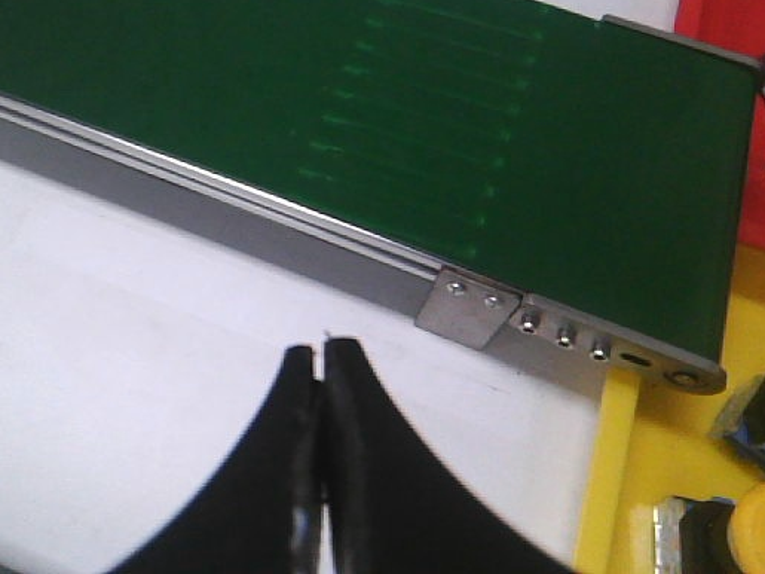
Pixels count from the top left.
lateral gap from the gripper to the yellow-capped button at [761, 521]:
right by 145 mm
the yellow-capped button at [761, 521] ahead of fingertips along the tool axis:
96 mm
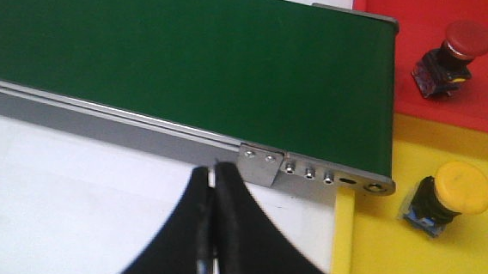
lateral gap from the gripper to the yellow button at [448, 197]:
right by 158 mm
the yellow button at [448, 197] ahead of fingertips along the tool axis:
149 mm
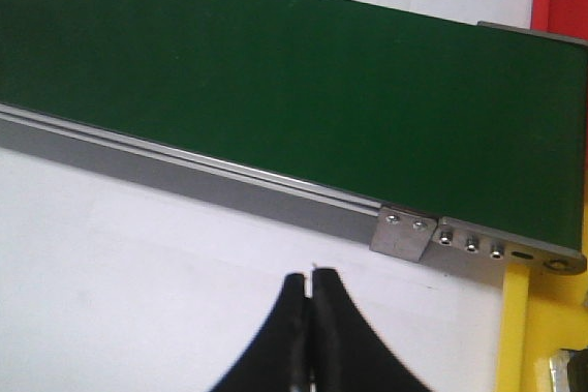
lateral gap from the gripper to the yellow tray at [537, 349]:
right by 139 mm
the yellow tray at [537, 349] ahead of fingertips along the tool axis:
162 mm
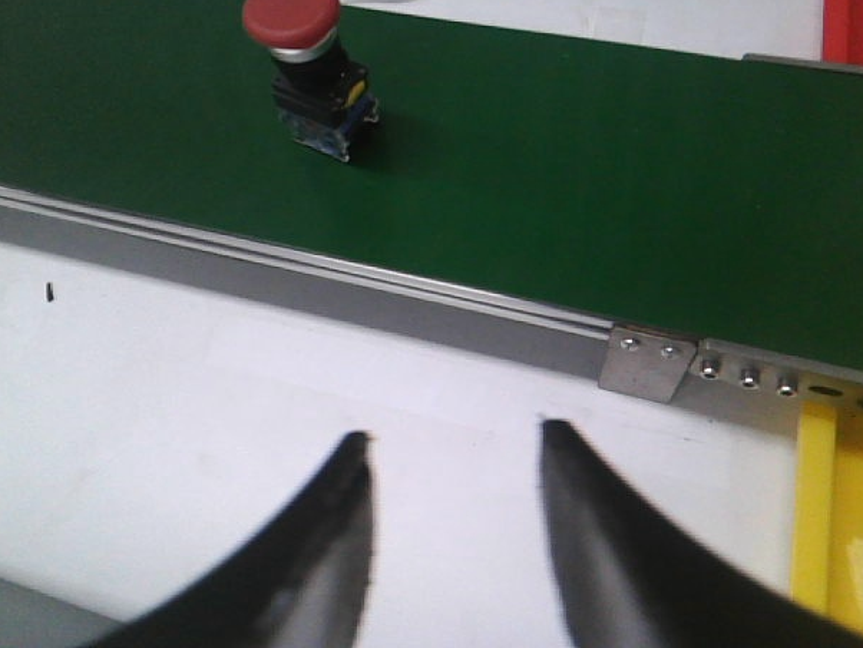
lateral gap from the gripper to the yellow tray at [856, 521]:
right by 168 mm
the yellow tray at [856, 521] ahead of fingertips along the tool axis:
150 mm
